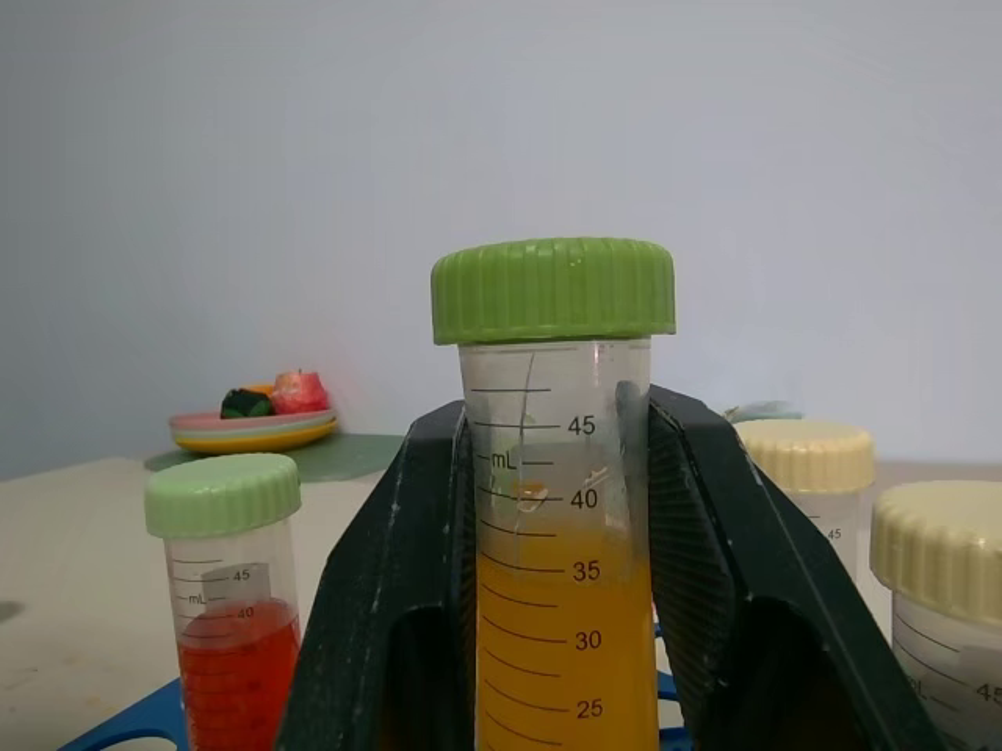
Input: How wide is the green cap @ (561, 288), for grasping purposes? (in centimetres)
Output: 1.2 centimetres
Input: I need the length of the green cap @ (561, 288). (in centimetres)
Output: 3.3 centimetres
